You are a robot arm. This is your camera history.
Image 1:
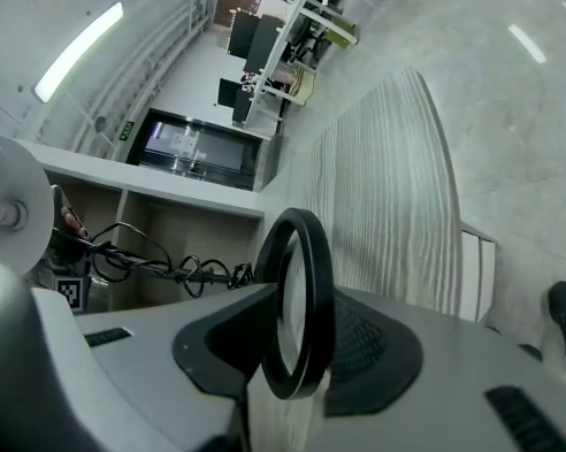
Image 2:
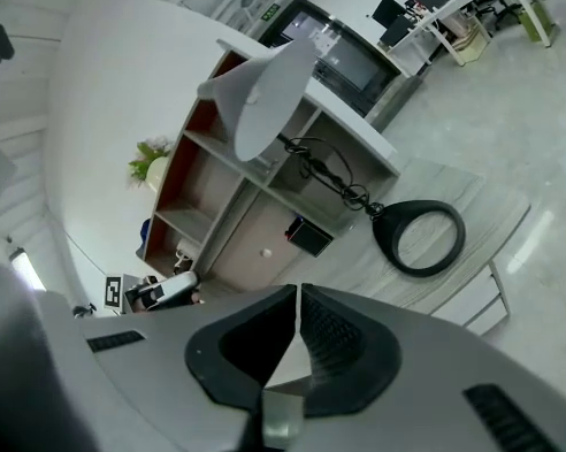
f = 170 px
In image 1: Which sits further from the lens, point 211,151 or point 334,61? I'd go with point 211,151.
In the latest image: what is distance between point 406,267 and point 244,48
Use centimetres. I get 73 centimeters.
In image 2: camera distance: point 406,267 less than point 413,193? Yes.
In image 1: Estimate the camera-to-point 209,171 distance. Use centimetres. Somewhere near 296 centimeters.
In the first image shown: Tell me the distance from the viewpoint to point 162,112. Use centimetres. That's 250 centimeters.
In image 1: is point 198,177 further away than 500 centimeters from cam No.
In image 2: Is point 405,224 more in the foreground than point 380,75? Yes.
